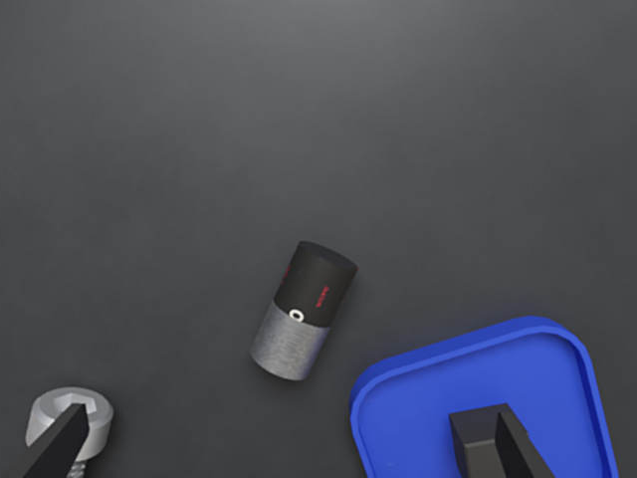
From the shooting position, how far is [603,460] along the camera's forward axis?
0.249 meters

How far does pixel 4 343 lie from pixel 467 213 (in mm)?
205

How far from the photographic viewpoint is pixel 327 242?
0.232m

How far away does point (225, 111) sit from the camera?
22.1 centimetres

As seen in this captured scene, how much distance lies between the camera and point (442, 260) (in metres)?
0.235

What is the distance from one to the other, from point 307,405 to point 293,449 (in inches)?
0.89

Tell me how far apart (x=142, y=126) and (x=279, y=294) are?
0.086 m

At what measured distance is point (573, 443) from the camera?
251 millimetres

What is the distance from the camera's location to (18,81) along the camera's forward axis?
21.7cm

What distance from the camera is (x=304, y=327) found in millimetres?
213

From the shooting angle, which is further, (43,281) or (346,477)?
(346,477)

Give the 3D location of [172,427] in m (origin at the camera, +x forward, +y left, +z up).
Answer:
(0.248, 0.065, -0.085)

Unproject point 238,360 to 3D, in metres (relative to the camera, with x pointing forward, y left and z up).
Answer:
(0.243, 0.035, -0.053)

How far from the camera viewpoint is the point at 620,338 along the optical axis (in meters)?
0.244

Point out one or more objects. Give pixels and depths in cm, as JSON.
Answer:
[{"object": "tray", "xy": [477, 377], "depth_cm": 24.3}, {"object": "battery", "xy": [303, 311], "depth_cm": 21.1}, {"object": "block", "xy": [478, 441], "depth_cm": 22.1}]

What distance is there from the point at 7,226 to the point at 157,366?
8.5 centimetres
